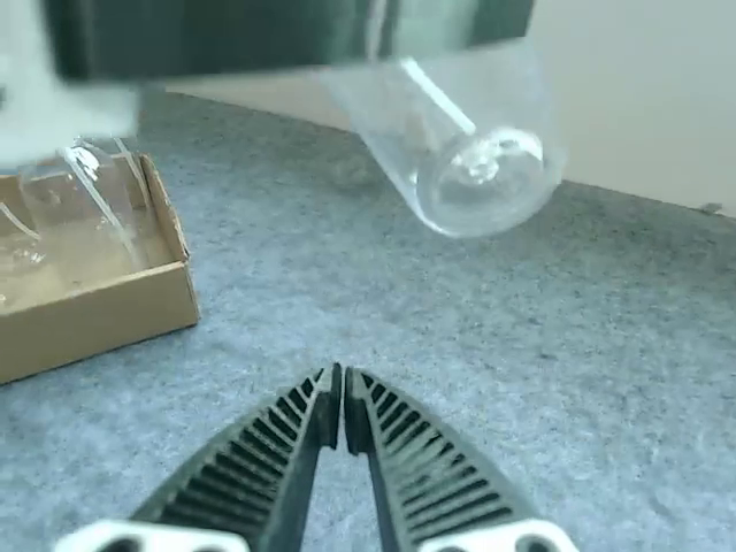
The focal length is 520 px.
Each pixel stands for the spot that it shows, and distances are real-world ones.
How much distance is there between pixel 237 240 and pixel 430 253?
12.9cm

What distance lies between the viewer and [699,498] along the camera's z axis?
0.679 ft

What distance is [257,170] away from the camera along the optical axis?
16.92 inches

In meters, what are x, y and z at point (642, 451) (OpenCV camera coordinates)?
(0.112, 0.075, 0.224)

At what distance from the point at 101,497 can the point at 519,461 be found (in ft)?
0.551

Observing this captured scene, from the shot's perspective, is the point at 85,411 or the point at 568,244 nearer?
the point at 85,411

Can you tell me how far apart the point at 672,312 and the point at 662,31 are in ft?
0.625

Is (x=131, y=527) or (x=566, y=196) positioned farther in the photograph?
(x=566, y=196)

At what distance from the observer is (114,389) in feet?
0.804

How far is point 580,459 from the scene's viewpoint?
8.66 inches

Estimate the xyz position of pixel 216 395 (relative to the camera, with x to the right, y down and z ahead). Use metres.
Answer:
(-0.077, 0.055, 0.243)

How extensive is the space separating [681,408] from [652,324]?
59 millimetres

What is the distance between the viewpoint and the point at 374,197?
398 millimetres

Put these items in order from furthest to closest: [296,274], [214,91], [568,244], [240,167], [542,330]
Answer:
1. [214,91]
2. [240,167]
3. [568,244]
4. [296,274]
5. [542,330]

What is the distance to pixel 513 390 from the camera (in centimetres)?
24.9

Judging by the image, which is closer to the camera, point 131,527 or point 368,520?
point 131,527

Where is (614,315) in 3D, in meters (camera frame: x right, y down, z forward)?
(0.132, 0.022, 0.294)

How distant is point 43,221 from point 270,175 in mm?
201

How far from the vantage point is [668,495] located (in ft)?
0.682

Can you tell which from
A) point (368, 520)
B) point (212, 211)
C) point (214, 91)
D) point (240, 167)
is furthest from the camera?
point (214, 91)

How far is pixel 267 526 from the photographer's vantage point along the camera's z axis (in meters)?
0.079

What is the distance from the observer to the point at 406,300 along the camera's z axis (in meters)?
0.301

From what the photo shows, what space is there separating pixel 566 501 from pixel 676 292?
0.555ft
